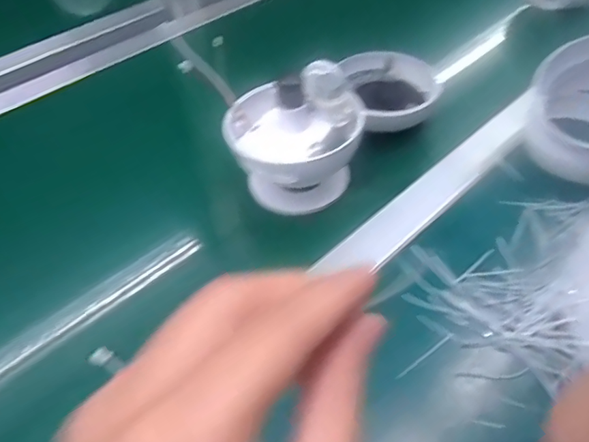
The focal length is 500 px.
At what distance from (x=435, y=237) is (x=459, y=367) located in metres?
0.120

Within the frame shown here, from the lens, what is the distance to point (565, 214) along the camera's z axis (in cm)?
43.7

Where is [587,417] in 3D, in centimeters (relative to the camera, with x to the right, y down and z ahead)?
(9.0, 6.1, 15.0)

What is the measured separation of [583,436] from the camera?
149 millimetres

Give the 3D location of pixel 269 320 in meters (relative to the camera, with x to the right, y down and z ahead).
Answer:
(-0.006, 0.024, 0.119)

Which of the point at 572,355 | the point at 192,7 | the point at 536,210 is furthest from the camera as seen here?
the point at 192,7

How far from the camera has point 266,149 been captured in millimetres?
433

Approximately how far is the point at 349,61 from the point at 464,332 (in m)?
0.340

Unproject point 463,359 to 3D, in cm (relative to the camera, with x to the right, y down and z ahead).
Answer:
(12.1, 9.9, 35.1)

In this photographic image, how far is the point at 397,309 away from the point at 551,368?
0.114 m

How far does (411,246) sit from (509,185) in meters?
0.130

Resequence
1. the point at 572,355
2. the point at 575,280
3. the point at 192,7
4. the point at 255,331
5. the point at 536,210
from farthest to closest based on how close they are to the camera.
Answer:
the point at 192,7, the point at 536,210, the point at 575,280, the point at 572,355, the point at 255,331

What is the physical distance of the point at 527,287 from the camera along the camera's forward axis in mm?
385

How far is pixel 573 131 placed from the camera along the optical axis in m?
0.503

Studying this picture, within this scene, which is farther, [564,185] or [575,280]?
[564,185]

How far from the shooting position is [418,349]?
354 mm

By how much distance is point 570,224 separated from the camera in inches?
16.83

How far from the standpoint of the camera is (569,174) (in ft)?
1.521

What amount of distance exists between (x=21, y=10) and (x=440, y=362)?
1109mm

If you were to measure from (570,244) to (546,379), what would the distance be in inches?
5.08

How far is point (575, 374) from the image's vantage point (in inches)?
13.50

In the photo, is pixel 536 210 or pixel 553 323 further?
pixel 536 210

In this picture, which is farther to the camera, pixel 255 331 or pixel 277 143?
pixel 277 143
